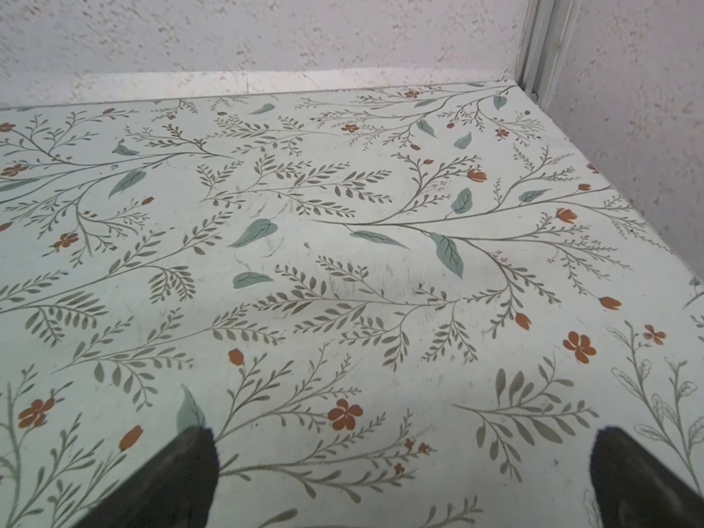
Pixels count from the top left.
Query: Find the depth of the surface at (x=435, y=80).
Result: 461 millimeters
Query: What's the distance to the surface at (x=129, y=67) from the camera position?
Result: 438 millimeters
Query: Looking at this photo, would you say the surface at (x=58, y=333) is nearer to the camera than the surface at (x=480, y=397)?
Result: no
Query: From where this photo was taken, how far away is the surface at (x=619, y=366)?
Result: 192 millimeters
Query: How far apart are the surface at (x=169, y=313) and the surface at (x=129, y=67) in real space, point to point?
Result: 328 millimeters
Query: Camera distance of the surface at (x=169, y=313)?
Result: 236 millimeters
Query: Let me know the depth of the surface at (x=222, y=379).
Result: 208 millimeters
